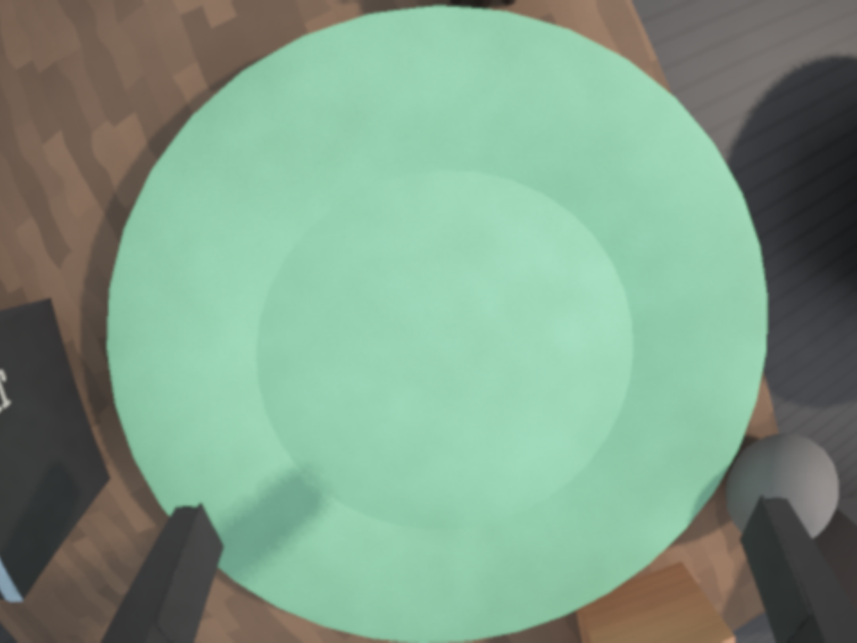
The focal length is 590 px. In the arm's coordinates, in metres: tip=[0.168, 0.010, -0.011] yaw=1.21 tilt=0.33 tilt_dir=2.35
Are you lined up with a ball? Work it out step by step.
Ball: at (784, 477)
Spot straight below the gripper: (443, 383)
Error right in the image: about 0.107 m
Error up in the image: about -0.032 m
Image right, in the arm's axes = (cos(yaw), sin(yaw)) = (cos(1.21), sin(1.21)) = (0.353, 0.936)
Image up, in the arm's axes = (-sin(yaw), cos(yaw)) = (-0.936, 0.353)
Move = error right * image right + error up * image up = 0.107 * (0.353, 0.936) + (-0.032) * (-0.936, 0.353) = (0.068, 0.089) m
Target = tip + move = (0.168, 0.010) + (0.068, 0.089) = (0.236, 0.099) m
Length of the move = sqrt(0.068^2 + 0.089^2) = 0.112 m
Lined up (within 0.02 m)? 0.112 >= 0.02, so no
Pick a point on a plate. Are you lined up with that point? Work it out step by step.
Plate: at (438, 324)
Spot straight below the gripper: (443, 383)
Error right in the image: about -0.002 m
Error up in the image: about 0.019 m
Image right, in the arm's axes = (cos(yaw), sin(yaw)) = (cos(1.21), sin(1.21)) = (0.353, 0.936)
Image up, in the arm's axes = (-sin(yaw), cos(yaw)) = (-0.936, 0.353)
Move = error right * image right + error up * image up = -0.002 * (0.353, 0.936) + 0.019 * (-0.936, 0.353) = (-0.018, 0.005) m
Target = tip + move = (0.168, 0.010) + (-0.018, 0.005) = (0.150, 0.015) m
Length of the move = sqrt((-0.018)^2 + 0.005^2) = 0.019 m
Lined up (within 0.02 m)? 0.019 < 0.02, so yes
